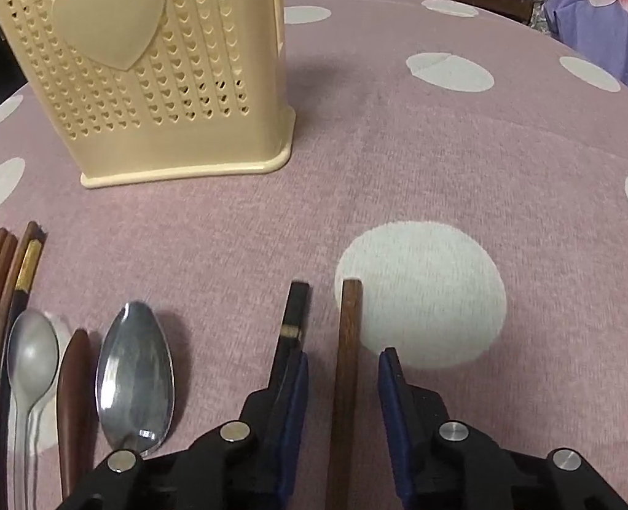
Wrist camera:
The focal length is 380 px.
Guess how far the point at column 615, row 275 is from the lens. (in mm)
It's 142 millimetres away.

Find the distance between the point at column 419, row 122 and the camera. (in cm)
It's about 21.4 centimetres away.

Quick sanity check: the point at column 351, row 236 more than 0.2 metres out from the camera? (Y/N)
N

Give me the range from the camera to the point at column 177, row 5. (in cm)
Roughly 11.9 centimetres from the viewpoint.

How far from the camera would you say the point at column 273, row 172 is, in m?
Around 0.194 metres.

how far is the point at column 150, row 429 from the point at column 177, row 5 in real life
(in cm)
Around 15.8 centimetres.

